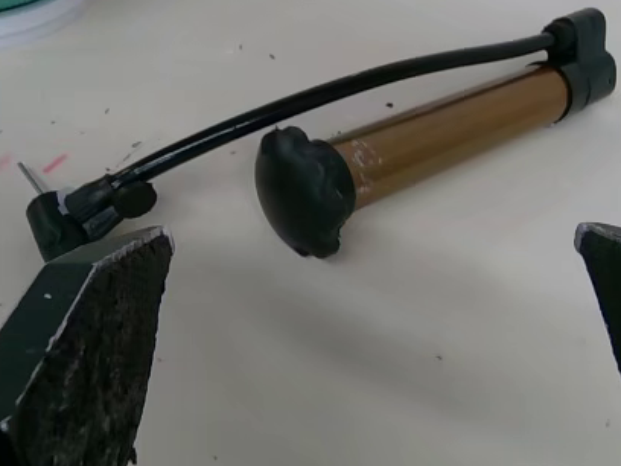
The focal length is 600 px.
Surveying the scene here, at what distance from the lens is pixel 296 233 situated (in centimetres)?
20.2

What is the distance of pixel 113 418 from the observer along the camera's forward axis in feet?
0.25

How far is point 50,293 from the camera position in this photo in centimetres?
7.0

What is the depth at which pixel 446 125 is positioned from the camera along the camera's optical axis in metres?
0.23

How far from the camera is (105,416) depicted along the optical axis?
0.07 meters

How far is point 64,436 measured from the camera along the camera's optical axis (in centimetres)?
6.5

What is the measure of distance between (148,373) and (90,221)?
0.383 feet

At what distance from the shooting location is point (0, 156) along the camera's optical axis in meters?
0.23

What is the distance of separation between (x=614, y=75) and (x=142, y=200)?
0.23m

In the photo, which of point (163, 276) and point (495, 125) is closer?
point (163, 276)

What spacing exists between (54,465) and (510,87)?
9.49 inches

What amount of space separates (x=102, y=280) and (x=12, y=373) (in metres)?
0.02

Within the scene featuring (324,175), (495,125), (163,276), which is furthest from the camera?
(495,125)

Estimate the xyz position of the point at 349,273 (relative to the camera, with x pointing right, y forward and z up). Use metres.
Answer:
(0.014, 0.212, -0.014)

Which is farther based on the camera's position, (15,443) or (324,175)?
(324,175)

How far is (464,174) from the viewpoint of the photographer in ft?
0.85

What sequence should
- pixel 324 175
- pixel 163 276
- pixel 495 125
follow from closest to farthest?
pixel 163 276, pixel 324 175, pixel 495 125

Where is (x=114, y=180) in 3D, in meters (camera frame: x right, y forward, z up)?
(-0.065, 0.199, 0.018)

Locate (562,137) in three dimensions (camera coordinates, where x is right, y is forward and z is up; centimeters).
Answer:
(11.7, 27.4, 4.5)

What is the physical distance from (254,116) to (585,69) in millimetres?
162

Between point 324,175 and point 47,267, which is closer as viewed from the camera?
point 47,267

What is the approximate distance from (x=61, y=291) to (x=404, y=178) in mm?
167

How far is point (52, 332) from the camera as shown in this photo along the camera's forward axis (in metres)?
0.06
